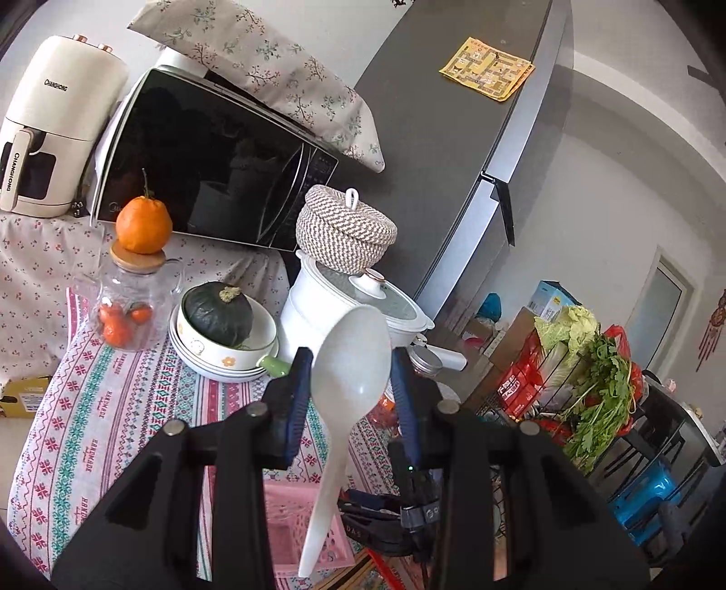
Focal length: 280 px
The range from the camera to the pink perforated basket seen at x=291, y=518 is 17 cm.
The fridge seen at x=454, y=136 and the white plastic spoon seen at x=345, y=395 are 70 cm apart.
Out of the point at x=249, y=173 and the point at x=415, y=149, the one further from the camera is the point at x=415, y=149.
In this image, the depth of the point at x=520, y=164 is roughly 54 cm.
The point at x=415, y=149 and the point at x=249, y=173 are 44 cm apart.
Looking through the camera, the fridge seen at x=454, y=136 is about 60 cm away.
